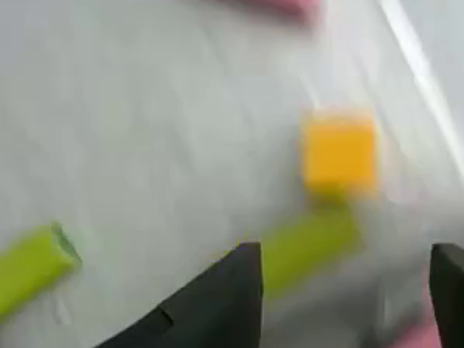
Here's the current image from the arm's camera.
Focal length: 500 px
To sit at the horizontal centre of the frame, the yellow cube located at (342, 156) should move left.
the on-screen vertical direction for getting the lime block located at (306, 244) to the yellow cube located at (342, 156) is up
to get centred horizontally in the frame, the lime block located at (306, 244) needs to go left.
